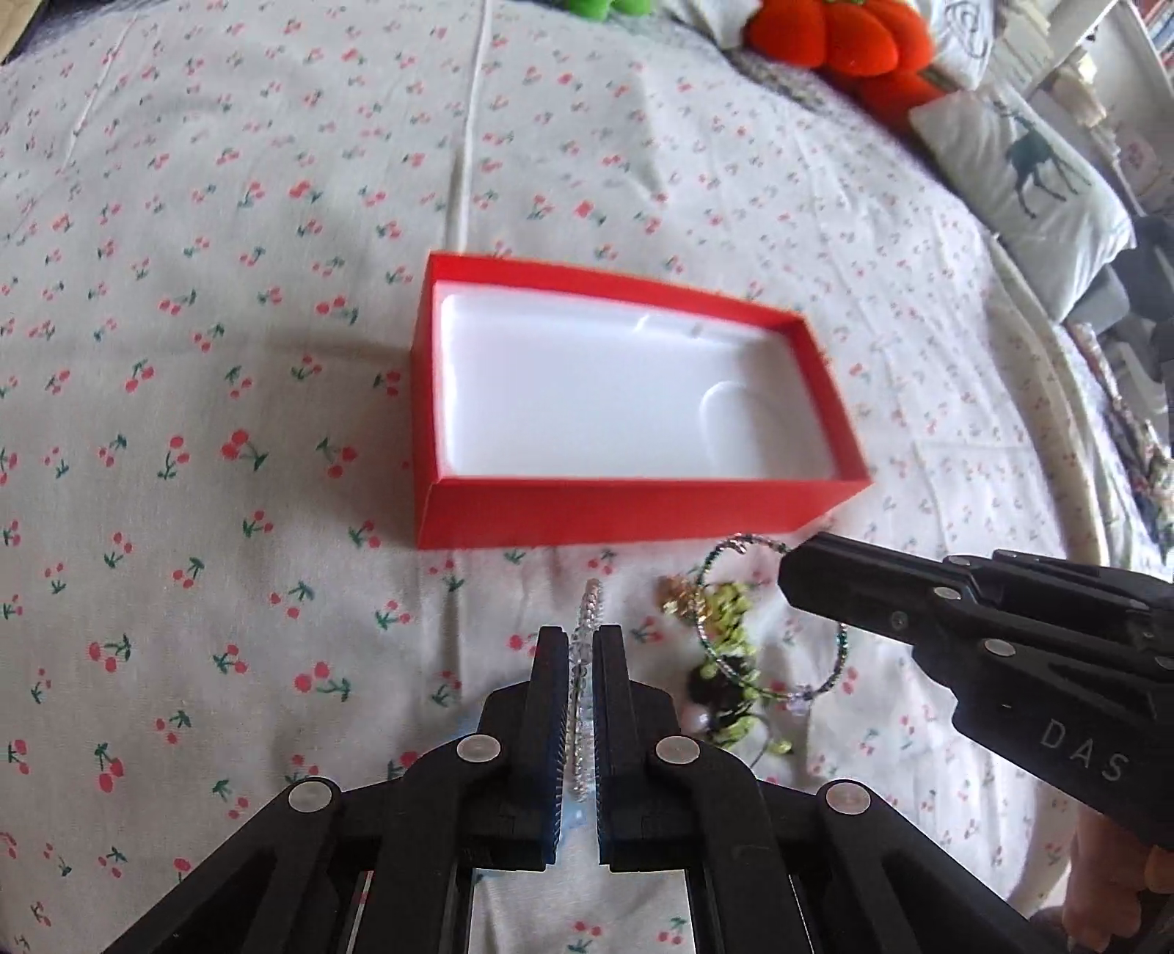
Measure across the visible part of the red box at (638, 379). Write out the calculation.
Physical size ~ 10.8 cm
Edge pixels: (635, 277), (643, 540)
Apparent size = sqrt((643 - 635)**2 + (540 - 277)**2) = 263 px
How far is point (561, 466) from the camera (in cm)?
18.5
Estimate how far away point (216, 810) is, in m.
0.123
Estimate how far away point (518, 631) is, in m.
0.190
